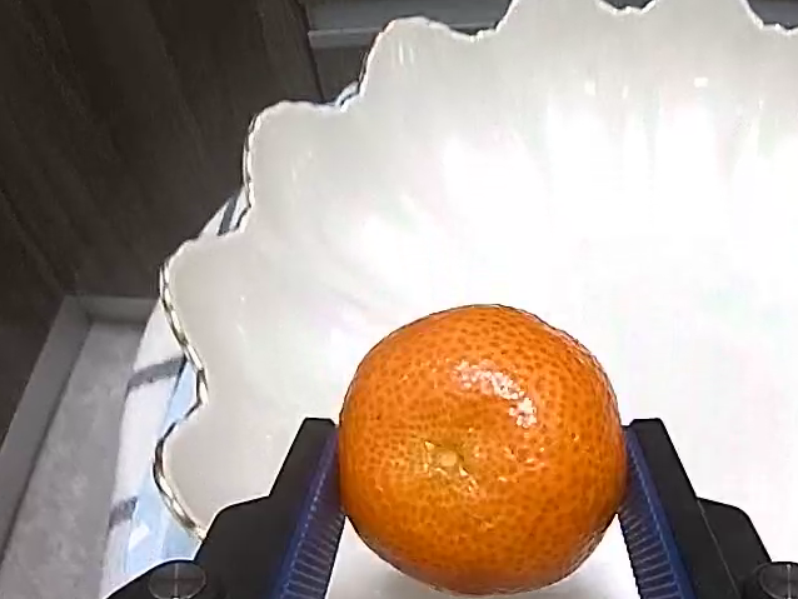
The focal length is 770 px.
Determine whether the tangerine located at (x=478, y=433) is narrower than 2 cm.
no
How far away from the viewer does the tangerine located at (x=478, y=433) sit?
10.0 cm
